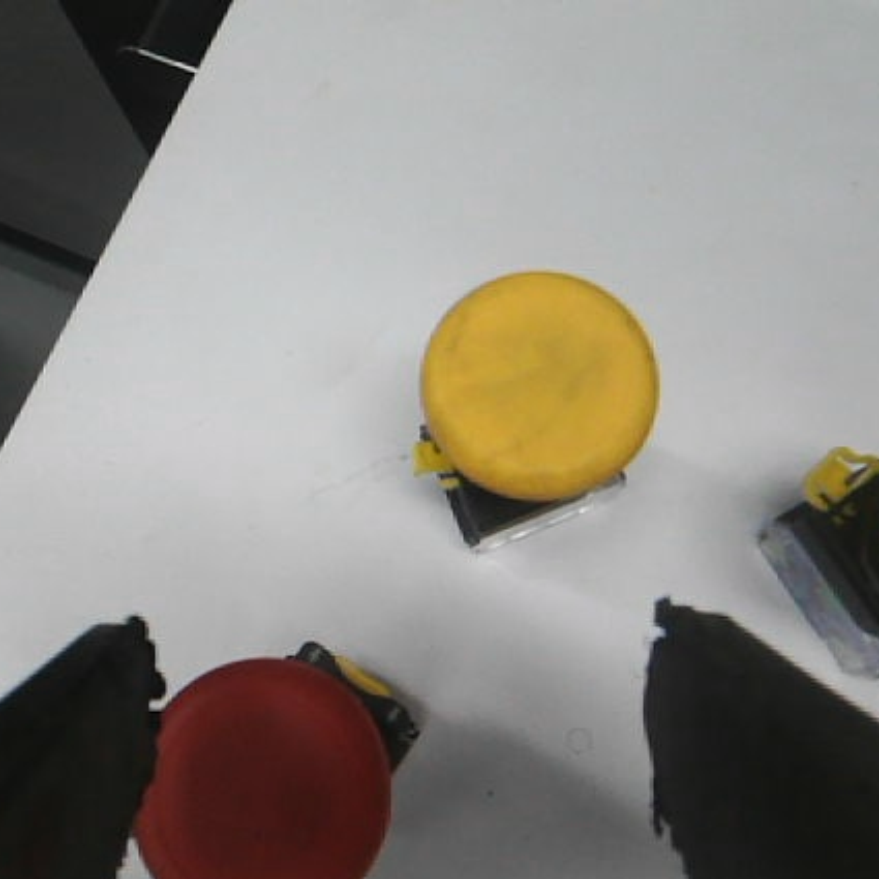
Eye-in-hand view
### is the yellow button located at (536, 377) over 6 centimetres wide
no

